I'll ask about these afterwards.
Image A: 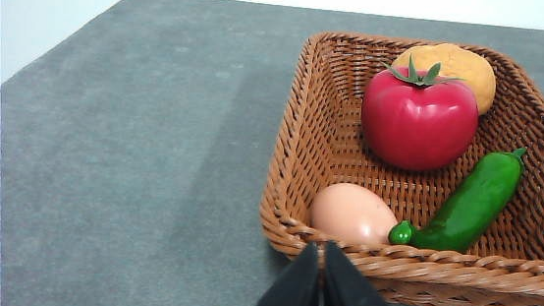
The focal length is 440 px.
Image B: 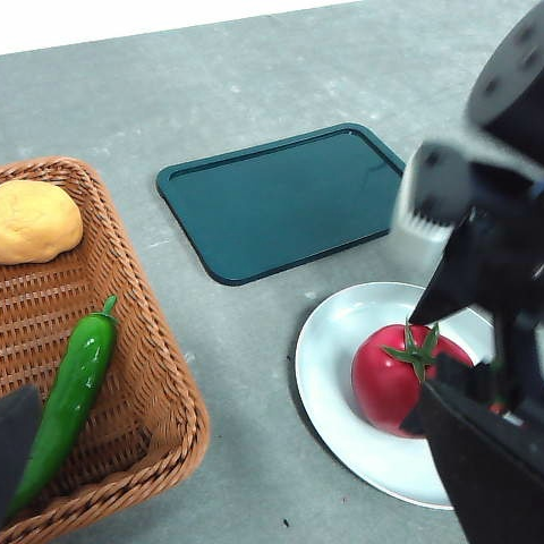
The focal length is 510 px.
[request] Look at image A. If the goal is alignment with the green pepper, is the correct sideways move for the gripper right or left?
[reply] right
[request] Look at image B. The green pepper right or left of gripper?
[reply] left
